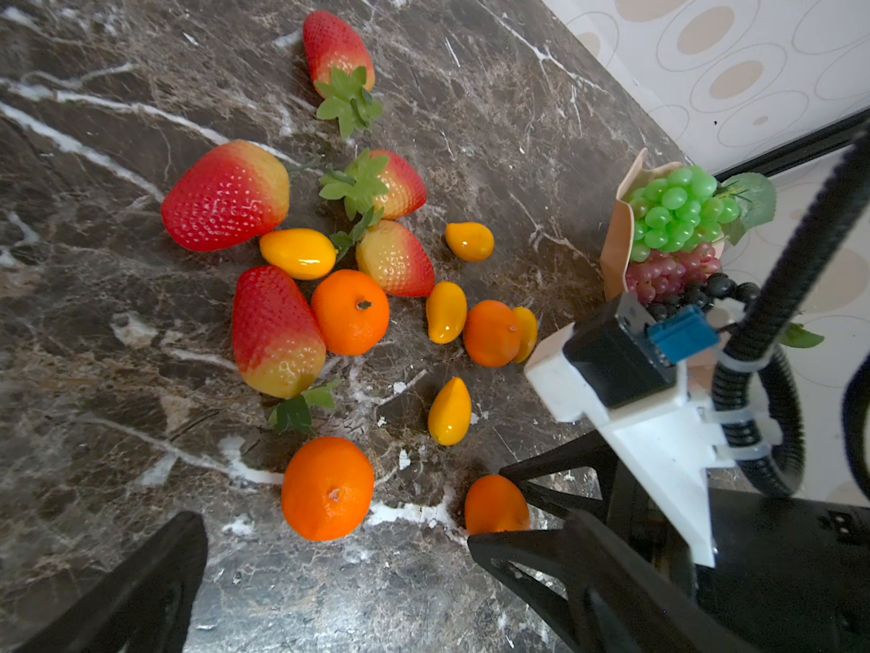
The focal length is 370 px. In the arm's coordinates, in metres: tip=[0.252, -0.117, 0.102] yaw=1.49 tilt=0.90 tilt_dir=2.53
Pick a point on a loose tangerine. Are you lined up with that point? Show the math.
Loose tangerine: pixel (327, 490)
Where the gripper would land if it went straight down: (278, 496)
Offset right in the picture ≈ 0.016 m
Offset up in the picture ≈ 0.003 m
Picture right, in the arm's axes = (cos(yaw), sin(yaw)) = (cos(1.49), sin(1.49)) = (0.081, 0.997)
Picture up, in the arm's axes = (-sin(yaw), cos(yaw)) = (-0.997, 0.081)
Move = offset right · picture right + offset up · picture up = 0.016 · (0.081, 0.997) + 0.003 · (-0.997, 0.081) = (-0.002, 0.016) m
New position = tip + move = (0.252, -0.117) + (-0.002, 0.016) = (0.250, -0.101) m
Length of the move = √((-0.002)² + 0.016²) = 0.016 m
Lined up (within 0.02 m)? 0.016 < 0.02, so yes
